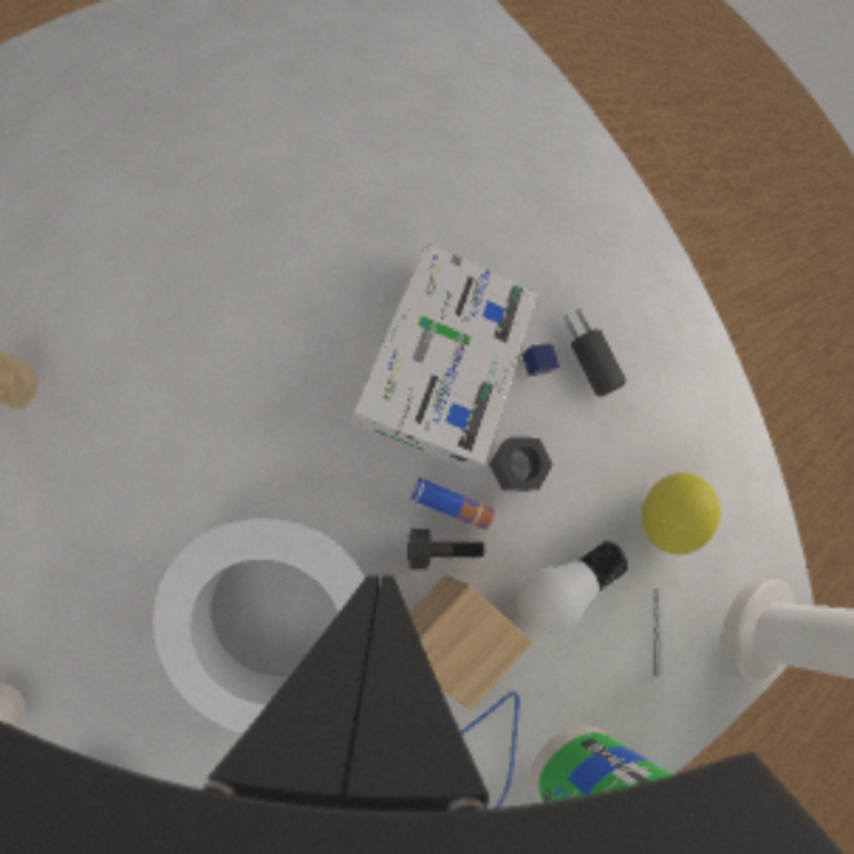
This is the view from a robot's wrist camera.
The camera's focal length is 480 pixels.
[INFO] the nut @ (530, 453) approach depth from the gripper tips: 15.1 centimeters.
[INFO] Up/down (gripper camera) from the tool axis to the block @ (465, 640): Down.
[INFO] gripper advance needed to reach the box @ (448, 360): 13.6 centimeters.
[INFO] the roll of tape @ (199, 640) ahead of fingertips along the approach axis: 6.0 centimeters.
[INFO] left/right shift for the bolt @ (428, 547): Right by 1.9 centimeters.
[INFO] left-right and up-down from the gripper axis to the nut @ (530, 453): Right by 8.5 centimeters; up by 2.3 centimeters.
